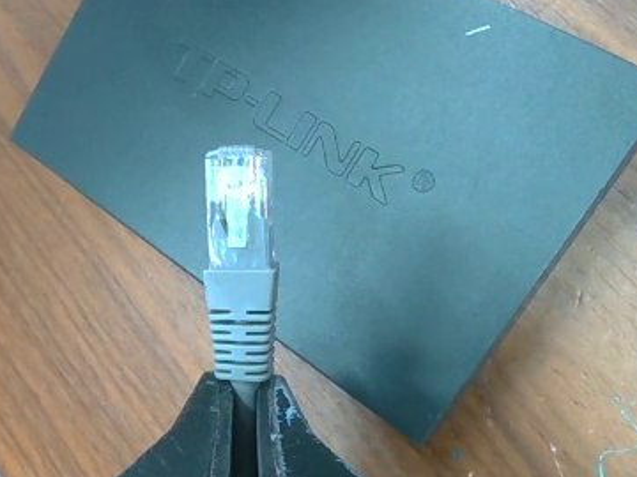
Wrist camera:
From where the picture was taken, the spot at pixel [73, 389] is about 22.7 cm away.
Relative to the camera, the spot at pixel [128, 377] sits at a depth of 22.2 cm.
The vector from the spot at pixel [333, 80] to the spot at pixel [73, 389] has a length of 13.3 cm.
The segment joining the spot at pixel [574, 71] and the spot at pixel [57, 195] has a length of 16.8 cm.
